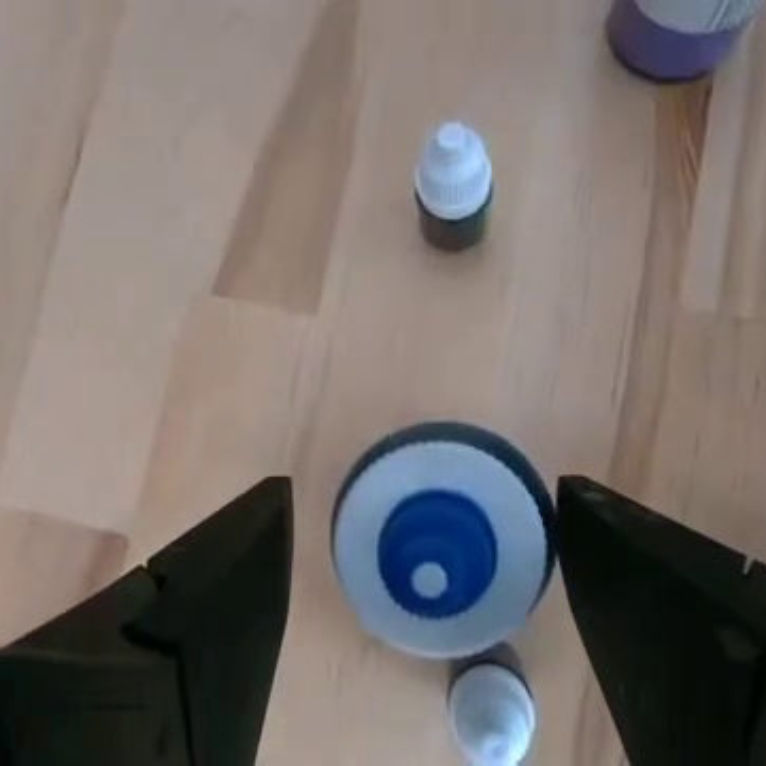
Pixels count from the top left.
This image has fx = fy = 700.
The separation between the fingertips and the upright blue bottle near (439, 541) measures 21 millimeters.
